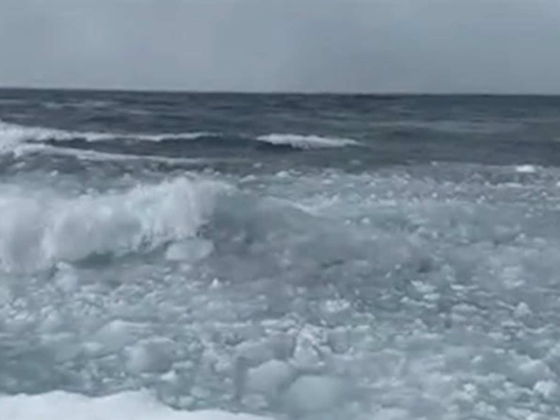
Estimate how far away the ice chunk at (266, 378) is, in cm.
562.9
